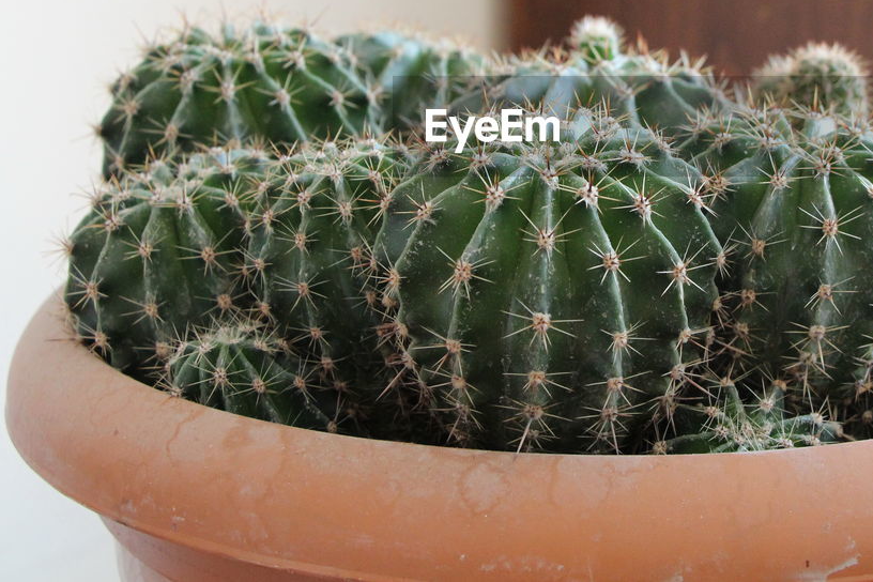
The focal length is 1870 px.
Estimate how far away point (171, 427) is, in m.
0.475
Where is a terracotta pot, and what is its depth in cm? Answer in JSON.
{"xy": [608, 502], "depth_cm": 44.6}
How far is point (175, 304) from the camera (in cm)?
53.1
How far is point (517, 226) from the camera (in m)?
0.472
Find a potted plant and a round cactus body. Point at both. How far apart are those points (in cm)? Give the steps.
Potted plant: at (583, 333), depth: about 47.0 cm
Round cactus body: at (549, 289), depth: about 46.7 cm
Offset in the image plane: about 1.4 cm
Depth offset = 47.0 - 46.7 = 0.3 cm
Total distance = sqrt(offset in the image plane^2 + depth offset^2) = sqrt(1.4^2 + 0.3^2) = 1.4 cm
